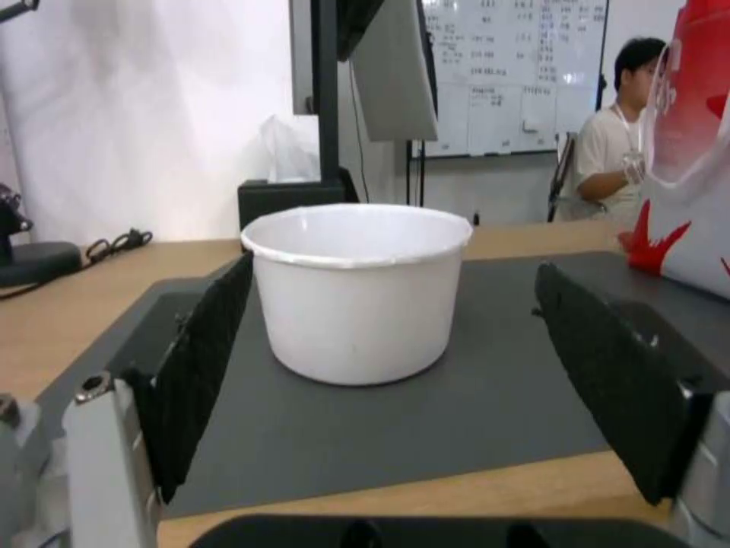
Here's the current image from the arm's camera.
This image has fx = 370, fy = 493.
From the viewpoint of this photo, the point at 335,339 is 31.6 centimeters away.
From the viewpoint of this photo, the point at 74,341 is 39.8 centimeters away.
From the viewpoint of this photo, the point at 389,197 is 324.1 centimeters away.
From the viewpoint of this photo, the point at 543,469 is 24.8 centimeters away.
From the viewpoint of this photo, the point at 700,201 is 46.6 centimeters away.
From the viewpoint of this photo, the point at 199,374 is 9.9 centimeters away.
